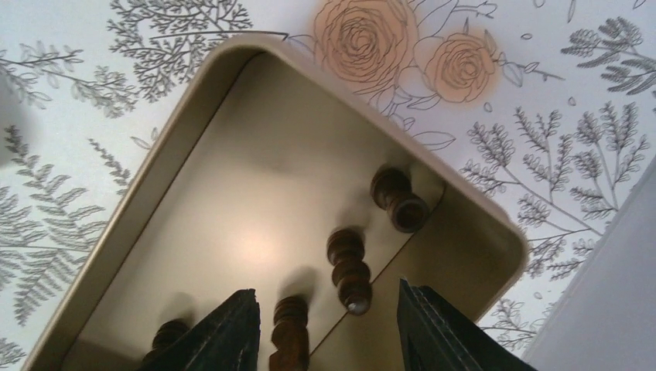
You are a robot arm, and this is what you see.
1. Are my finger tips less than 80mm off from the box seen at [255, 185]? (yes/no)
yes
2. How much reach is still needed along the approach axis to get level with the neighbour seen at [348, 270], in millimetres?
29
